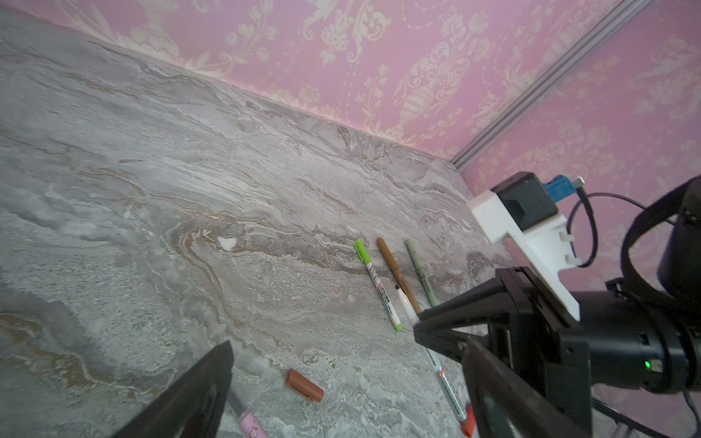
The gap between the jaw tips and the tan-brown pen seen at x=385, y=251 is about 13 inches.
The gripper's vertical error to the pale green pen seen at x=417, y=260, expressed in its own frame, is 7 inches down.
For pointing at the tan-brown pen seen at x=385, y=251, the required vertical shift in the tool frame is down.
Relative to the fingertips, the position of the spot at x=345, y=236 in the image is higher.
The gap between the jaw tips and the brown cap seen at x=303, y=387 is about 8 inches.
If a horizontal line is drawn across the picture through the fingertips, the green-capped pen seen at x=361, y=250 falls above it.
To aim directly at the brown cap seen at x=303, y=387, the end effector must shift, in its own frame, down.
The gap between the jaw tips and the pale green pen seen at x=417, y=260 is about 15 inches.
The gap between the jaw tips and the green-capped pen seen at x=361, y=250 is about 12 inches.
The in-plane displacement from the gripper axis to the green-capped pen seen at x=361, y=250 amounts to 1 inch to the right and 5 inches down.
